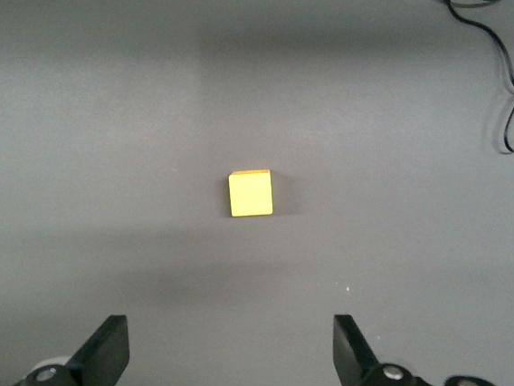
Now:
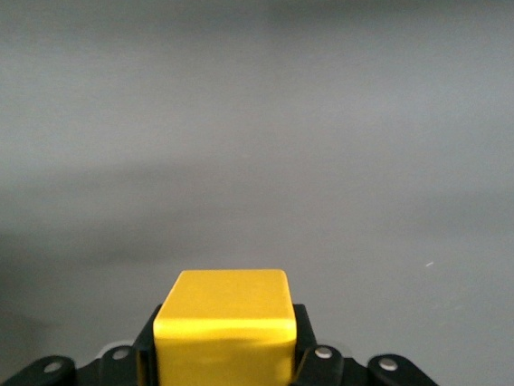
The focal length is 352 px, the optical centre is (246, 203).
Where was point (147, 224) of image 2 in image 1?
[77, 229]
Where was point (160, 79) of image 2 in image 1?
[99, 97]
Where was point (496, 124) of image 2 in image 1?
[398, 157]
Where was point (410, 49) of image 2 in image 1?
[318, 86]
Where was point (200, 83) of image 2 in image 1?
[134, 103]
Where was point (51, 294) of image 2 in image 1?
out of view
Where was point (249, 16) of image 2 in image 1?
[179, 50]
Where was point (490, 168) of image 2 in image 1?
[397, 198]
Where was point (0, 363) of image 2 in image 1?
out of view
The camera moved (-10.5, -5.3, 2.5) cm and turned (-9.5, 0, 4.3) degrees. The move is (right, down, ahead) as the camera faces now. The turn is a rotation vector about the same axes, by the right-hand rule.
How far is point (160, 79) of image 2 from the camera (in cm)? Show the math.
In image 1: (99, 97)
Lens distortion: small
With the camera's turn undone = (99, 97) rotated by (9.5, 0, -4.3) degrees = (79, 42)
Parallax in x = 79 - 160 = -81 px
Pixels from centre = 79 - 246 = -167 px
Depth = (focal length * move right - pixels from centre * move ahead) / parallax = (352 * (-10.5) - (-167) * 2.5) / (-81) = (-3696 - (-417.5)) / (-81) = -3278.5 / (-81) = 40.5 cm
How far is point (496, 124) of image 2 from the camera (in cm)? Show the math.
In image 1: (398, 157)
Lens distortion: small
With the camera's turn undone = (398, 157) rotated by (9.5, 0, -4.3) degrees = (398, 84)
Parallax in x = 398 - 496 = -98 px
Pixels from centre = 398 - 246 = 152 px
Depth = (focal length * move right - pixels from centre * move ahead) / parallax = (352 * (-10.5) - 152 * 2.5) / (-98) = (-3696 - 380) / (-98) = -4076 / (-98) = 41.6 cm
